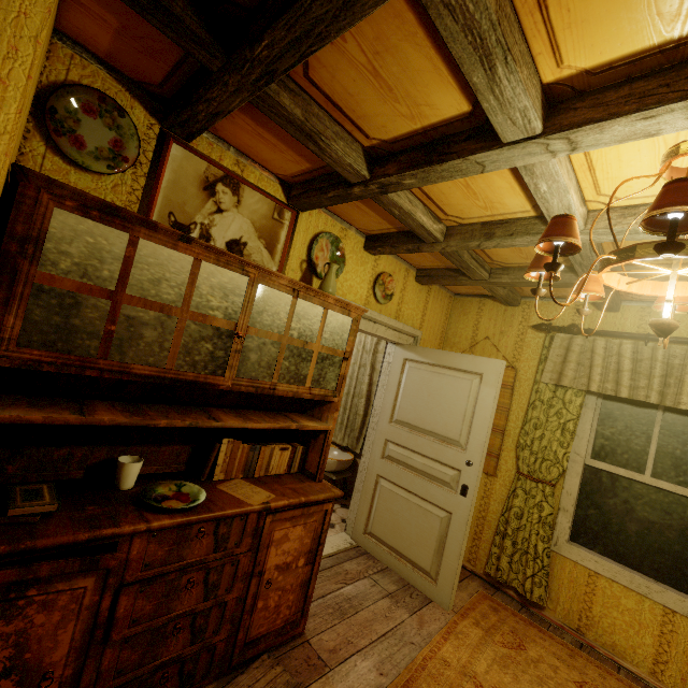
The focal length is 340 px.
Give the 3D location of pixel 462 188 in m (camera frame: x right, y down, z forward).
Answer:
(0.68, -0.89, 1.96)

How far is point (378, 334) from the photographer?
10.8 feet

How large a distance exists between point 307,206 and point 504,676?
345 centimetres

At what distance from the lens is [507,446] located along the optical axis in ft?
11.5

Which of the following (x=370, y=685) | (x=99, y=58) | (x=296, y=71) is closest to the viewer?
(x=296, y=71)

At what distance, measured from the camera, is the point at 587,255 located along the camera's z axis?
2.16 metres

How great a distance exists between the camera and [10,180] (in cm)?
131

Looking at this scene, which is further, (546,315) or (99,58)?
(546,315)

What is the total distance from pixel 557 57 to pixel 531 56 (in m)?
0.08

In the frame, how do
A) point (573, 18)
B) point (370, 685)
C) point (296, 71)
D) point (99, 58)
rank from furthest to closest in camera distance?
point (370, 685)
point (99, 58)
point (296, 71)
point (573, 18)

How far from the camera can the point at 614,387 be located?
289 cm

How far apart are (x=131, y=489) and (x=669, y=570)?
3.83 meters

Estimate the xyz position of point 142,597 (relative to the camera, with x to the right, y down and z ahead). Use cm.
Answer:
(-88, 110, 150)

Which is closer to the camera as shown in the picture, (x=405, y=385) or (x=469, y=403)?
(x=469, y=403)

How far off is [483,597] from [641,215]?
3285 mm

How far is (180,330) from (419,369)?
239 cm

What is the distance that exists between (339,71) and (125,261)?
3.75ft

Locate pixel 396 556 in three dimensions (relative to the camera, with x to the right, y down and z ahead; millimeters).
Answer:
(485, 1975, 3199)

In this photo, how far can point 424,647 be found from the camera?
94.4 inches

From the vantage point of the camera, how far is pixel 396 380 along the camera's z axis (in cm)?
356

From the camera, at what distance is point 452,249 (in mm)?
2561

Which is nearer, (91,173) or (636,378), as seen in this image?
(91,173)

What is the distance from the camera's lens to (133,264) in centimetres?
141
